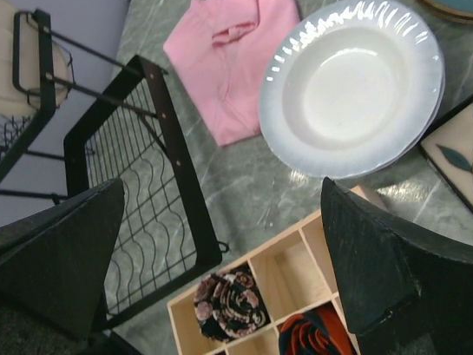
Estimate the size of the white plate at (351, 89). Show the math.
Actual span ≈ 20.3 cm
Opposite edges: (296, 169), (406, 8)
Span in the image = √((406 − 296)² + (169 − 8)²) = 195 px
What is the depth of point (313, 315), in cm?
32.3
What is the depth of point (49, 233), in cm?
9.0
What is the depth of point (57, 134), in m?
0.74
